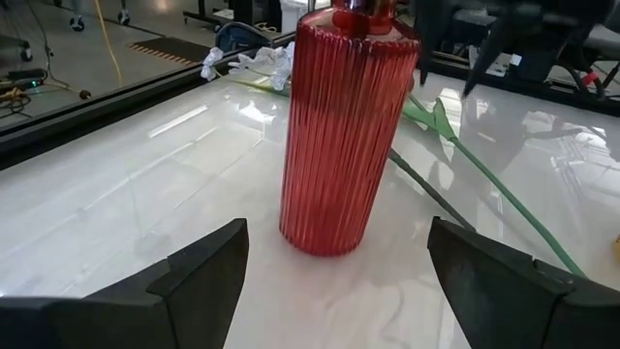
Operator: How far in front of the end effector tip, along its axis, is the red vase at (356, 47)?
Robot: roughly 2.5 cm
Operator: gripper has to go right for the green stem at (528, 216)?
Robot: yes
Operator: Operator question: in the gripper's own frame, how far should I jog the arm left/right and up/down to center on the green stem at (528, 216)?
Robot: right 14.4 cm, down 4.7 cm
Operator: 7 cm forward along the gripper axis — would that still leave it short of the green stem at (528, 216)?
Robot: yes
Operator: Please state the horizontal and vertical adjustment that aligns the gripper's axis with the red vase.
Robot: right 0.5 cm, up 6.1 cm
